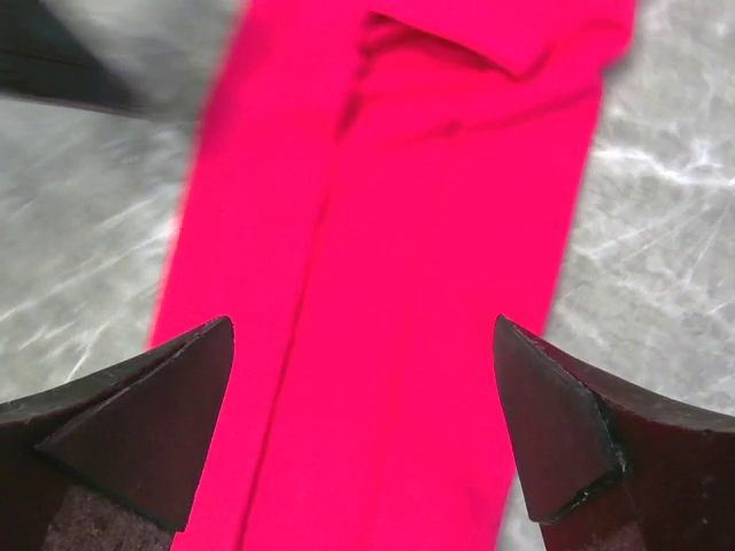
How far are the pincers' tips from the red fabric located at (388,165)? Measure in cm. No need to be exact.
18

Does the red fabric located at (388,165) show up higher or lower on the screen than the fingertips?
higher

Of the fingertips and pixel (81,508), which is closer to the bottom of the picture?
pixel (81,508)

